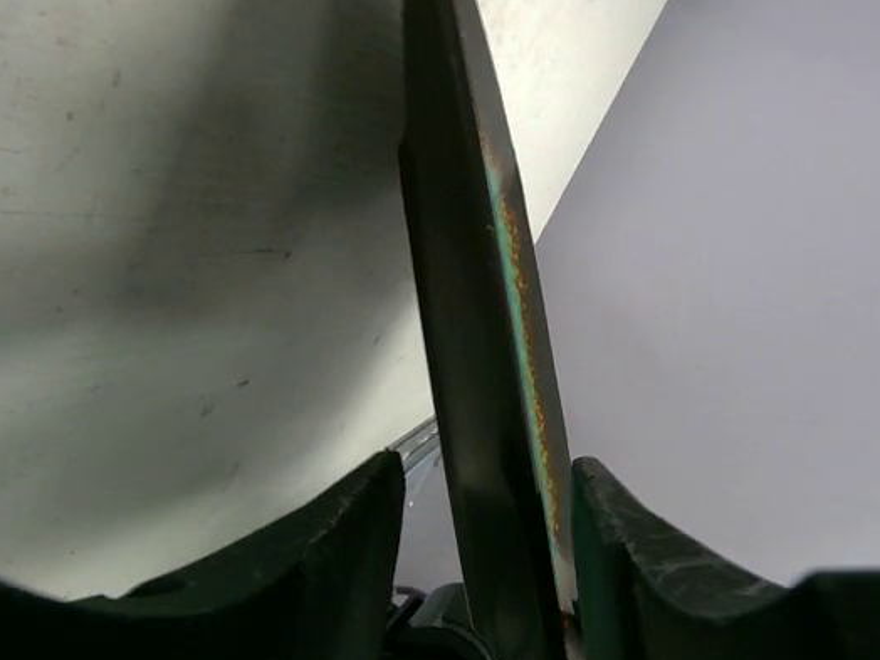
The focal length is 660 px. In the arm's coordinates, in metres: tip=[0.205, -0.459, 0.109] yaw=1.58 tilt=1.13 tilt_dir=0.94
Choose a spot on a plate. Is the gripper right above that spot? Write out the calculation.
Plate: pixel (489, 403)
Where the gripper would land: (484, 466)
Error right in the picture ~ 0.013 m
Error up in the picture ~ -0.001 m
Picture right, in the arm's axes = (cos(yaw), sin(yaw)) = (cos(1.58), sin(1.58)) = (-0.009, 1.000)
Picture up, in the arm's axes = (-sin(yaw), cos(yaw)) = (-1.000, -0.009)
Move = error right * picture right + error up * picture up = 0.013 * (-0.009, 1.000) + (-0.001) * (-1.000, -0.009) = (0.001, 0.013) m
New position = tip + move = (0.205, -0.459) + (0.001, 0.013) = (0.206, -0.446) m
Distance to move = sqrt(0.001**2 + 0.013**2) = 0.013 m
Lined up (within 0.02 m)? 0.013 < 0.02, so yes
